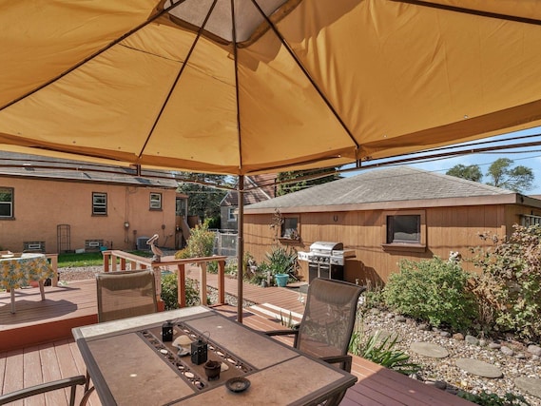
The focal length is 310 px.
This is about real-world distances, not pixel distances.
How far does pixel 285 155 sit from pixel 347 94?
1375 millimetres

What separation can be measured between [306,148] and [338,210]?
5.20 metres

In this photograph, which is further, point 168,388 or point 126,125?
point 126,125

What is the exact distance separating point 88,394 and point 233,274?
8299 millimetres

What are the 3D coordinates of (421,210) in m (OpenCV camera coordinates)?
(3.39, 0.17, 7.07)

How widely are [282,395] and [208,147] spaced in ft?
10.1

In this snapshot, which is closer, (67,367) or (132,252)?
(67,367)

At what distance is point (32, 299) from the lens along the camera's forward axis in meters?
5.07

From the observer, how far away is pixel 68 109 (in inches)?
110

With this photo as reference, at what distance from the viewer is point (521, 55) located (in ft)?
6.16

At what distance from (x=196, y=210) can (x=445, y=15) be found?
24.8 metres

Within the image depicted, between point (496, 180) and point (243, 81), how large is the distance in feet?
110

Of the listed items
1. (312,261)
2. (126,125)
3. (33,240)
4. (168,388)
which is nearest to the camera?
(168,388)

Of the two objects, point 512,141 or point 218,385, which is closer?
point 218,385

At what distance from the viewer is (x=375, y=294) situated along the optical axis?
7.12 m

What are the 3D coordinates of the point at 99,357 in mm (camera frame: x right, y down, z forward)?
(-1066, 959, 1931)

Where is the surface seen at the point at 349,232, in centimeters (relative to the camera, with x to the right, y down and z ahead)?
(213, 79, 847)

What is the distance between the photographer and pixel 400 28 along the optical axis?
1.97 meters

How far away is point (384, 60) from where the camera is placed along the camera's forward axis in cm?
223

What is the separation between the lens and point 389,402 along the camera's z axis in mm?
2738

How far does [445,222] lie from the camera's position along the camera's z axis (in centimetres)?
669

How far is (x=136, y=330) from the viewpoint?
7.98ft

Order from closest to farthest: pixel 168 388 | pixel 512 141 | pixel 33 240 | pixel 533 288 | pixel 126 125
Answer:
pixel 168 388 → pixel 512 141 → pixel 126 125 → pixel 533 288 → pixel 33 240
